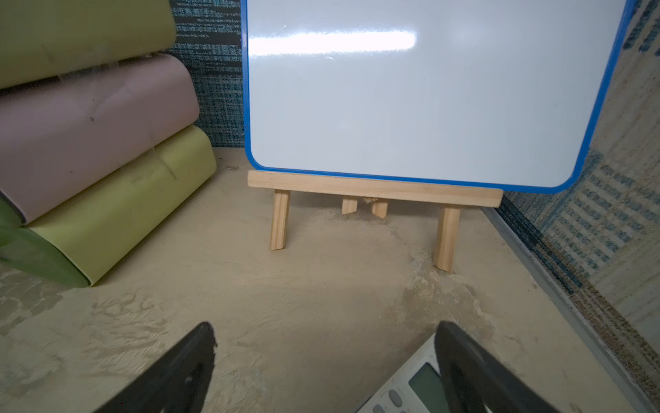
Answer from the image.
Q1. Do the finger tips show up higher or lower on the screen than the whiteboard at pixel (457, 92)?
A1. The finger tips are lower in the 2D image.

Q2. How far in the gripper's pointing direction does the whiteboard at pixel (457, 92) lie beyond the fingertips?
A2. About 0.152 meters.

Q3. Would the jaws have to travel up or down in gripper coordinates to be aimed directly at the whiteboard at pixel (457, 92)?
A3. Shift up.

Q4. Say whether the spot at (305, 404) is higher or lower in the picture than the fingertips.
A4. In the picture, the spot at (305, 404) appears lower than the fingertips.

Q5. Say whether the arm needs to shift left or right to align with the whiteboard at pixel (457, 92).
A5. Right, as far as I can tell.

